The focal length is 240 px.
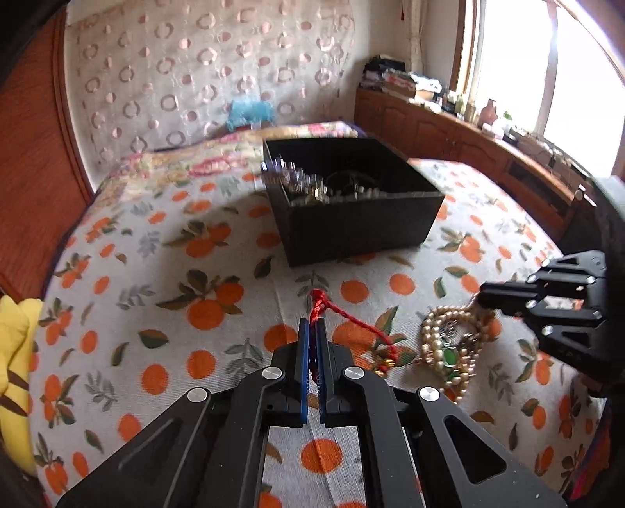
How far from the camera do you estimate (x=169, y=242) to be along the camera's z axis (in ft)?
0.63

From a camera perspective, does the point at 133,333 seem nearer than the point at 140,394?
No

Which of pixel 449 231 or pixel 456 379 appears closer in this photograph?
pixel 456 379

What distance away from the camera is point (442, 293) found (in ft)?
0.56

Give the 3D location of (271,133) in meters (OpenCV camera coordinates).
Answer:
(-0.220, -0.721, 1.155)

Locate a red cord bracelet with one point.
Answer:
(352, 317)

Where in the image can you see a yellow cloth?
(16,352)

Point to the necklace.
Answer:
(449, 344)

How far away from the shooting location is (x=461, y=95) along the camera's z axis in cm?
122.3

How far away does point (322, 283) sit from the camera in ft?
0.56

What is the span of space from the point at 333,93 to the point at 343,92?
11.0cm

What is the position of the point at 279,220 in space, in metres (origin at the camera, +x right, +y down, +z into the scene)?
(-0.026, -0.036, 0.188)

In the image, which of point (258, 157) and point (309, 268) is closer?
point (309, 268)

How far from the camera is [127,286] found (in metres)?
0.16

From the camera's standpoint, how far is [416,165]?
12.97 inches

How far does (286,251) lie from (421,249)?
4.74 inches

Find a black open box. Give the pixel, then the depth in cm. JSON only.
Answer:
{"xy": [352, 211], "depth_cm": 15.1}

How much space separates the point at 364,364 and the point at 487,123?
65.41 inches

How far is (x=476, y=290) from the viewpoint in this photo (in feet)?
0.57

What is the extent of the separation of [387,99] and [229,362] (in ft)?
6.64

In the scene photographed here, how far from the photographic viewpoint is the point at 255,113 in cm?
158.9
